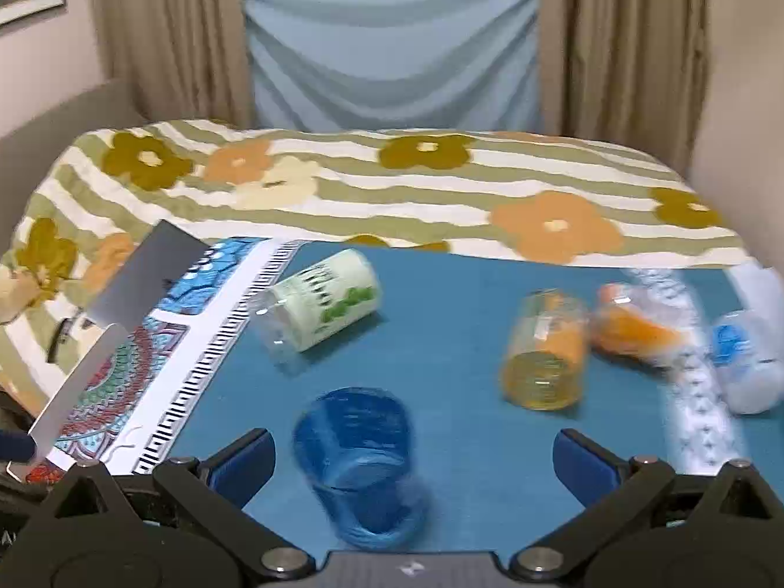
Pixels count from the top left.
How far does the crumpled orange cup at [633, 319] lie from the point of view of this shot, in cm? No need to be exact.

It's 32 cm away.

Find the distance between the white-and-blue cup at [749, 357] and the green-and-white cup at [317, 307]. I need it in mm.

I'd say 360 mm.

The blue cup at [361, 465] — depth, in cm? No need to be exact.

Its depth is about 25 cm.

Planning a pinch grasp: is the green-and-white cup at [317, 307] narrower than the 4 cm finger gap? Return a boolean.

false

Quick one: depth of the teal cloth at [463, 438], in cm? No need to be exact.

About 31 cm.

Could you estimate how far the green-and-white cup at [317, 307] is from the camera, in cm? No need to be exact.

Looks like 35 cm.

